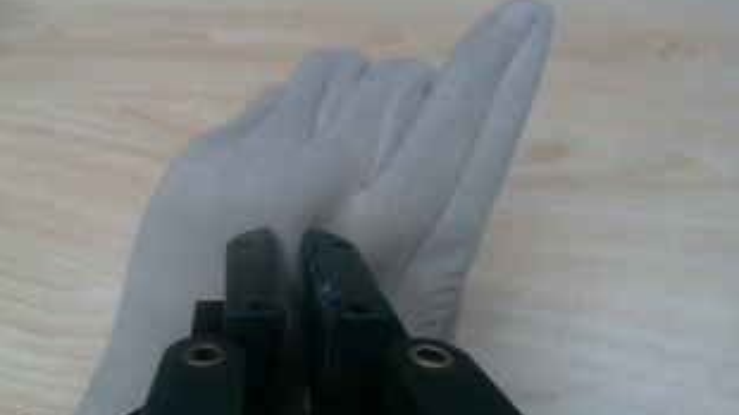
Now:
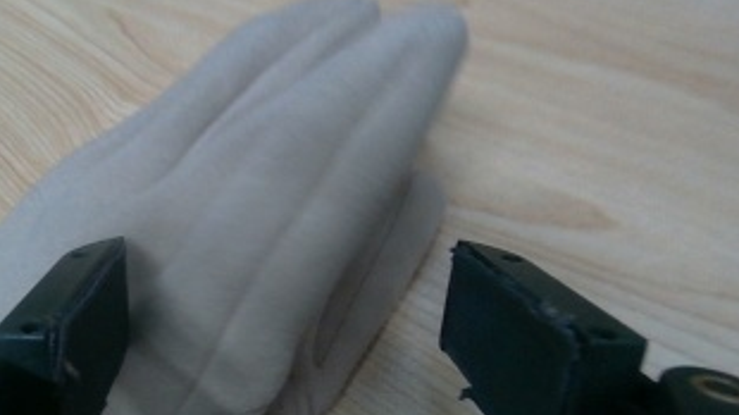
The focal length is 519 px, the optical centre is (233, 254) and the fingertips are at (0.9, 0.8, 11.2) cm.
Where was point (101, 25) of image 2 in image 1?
[120, 119]
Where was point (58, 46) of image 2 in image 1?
[91, 145]
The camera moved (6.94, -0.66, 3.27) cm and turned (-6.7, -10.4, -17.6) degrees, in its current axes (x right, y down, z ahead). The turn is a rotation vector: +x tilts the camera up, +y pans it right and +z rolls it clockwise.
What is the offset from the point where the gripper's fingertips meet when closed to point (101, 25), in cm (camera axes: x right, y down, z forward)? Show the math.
Same point in image 1: (120, 119)
Lens distortion: small
Corrected for the turn = (120, 119) rotated by (6.7, 10.4, 17.6) degrees = (268, 41)
Parallax in x = 268 - 101 = 167 px
Pixels from centre = 268 - 233 = 35 px
Depth = (focal length · move right - pixels from centre · move ahead) / parallax = (519 · 6.94 - 35 · 3.27) / 167 = (3601.86 - 114.45) / 167 = 3487.41 / 167 = 20.9 cm
Right of the camera = (x - centre x) · depth / focal length = (101 - 233) · 20.9 / 519 = -5.3 cm
Down from the camera = (y - centre y) · depth / focal length = (25 - 254) · 20.9 / 519 = -9.2 cm
Offset = (right, down, depth) - fingertips = (-5.3, -9.2, 20.9) - (0.9, 0.8, 11.2) = (-6.2, -10.0, 9.7) cm
Between the fingers? no
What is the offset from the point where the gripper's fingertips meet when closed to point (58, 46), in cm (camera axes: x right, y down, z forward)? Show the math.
Same point in image 1: (91, 145)
Lens distortion: small
Corrected for the turn = (91, 145) rotated by (6.7, 10.4, 17.6) degrees = (233, 60)
Parallax in x = 233 - 58 = 175 px
Pixels from centre = 233 - 233 = 0 px
Depth = (focal length · move right - pixels from centre · move ahead) / parallax = (519 · 6.94 - 0 · 3.27) / 175 = (3601.86 - 0) / 175 = 3601.86 / 175 = 20.6 cm
Right of the camera = (x - centre x) · depth / focal length = (58 - 233) · 20.6 / 519 = -6.9 cm
Down from the camera = (y - centre y) · depth / focal length = (46 - 254) · 20.6 / 519 = -8.3 cm
Offset = (right, down, depth) - fingertips = (-6.9, -8.3, 20.6) - (0.9, 0.8, 11.2) = (-7.8, -9.1, 9.4) cm
Between the fingers? no
